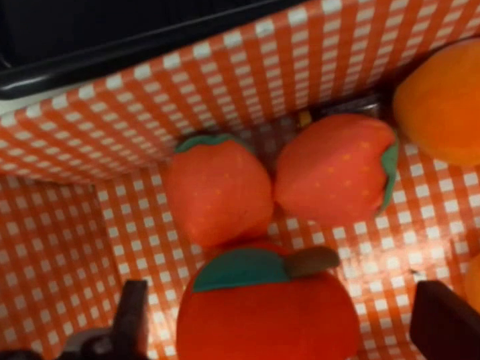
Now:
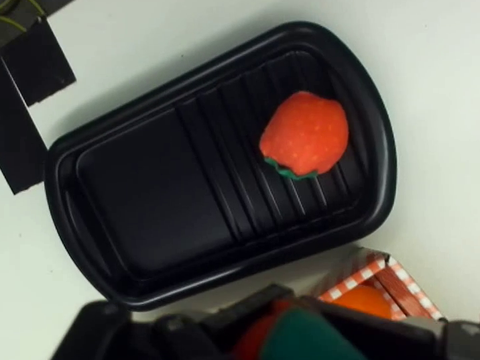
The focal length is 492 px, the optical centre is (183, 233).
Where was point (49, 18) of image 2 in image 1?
out of view
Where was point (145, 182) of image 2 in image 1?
out of view
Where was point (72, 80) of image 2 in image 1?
out of view
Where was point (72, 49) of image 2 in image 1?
out of view
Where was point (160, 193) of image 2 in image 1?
out of view
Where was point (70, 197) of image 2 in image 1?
out of view
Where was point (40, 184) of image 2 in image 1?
out of view
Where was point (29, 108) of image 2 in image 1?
out of view
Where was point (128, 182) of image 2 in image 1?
out of view
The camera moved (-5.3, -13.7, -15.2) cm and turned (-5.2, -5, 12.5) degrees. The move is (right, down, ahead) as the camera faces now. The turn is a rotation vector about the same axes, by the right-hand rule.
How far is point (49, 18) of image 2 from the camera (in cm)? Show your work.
In image 1: out of view, so can't triangulate
Estimated depth ≈ 37.4 cm
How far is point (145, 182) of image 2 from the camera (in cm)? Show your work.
In image 1: out of view, so can't triangulate
Estimated depth ≈ 39.2 cm
